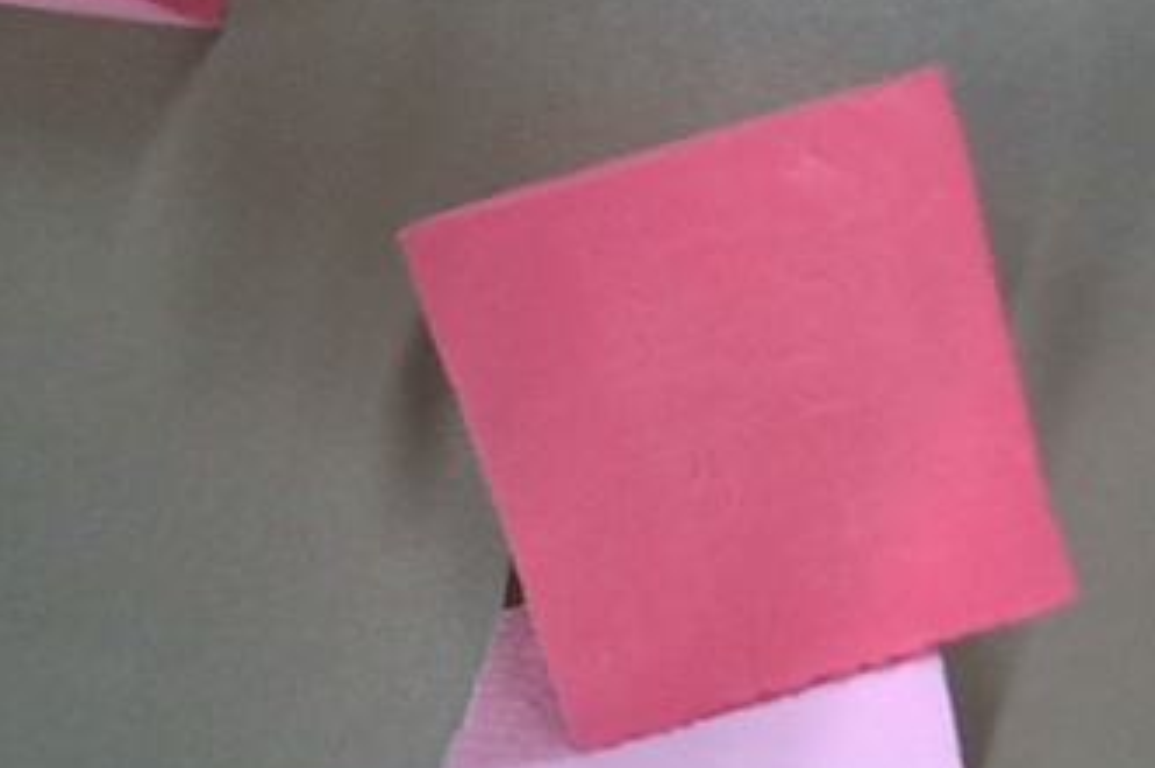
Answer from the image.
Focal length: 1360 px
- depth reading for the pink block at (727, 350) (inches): 6
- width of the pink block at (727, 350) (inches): 2
